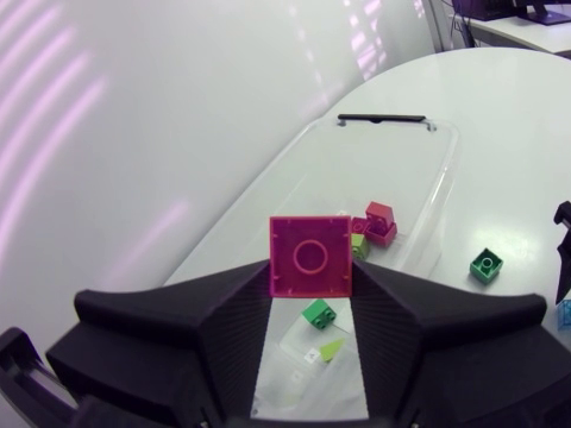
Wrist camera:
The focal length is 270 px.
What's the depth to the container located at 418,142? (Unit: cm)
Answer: 23.9 centimeters.
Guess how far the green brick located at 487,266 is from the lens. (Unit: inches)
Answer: 10.0 inches.
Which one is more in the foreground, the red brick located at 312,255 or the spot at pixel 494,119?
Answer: The red brick located at 312,255.
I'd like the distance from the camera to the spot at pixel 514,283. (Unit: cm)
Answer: 22.8 centimeters.
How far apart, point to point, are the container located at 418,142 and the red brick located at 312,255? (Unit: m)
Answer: 0.202 meters.
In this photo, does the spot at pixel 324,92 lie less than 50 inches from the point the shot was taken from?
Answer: Yep.
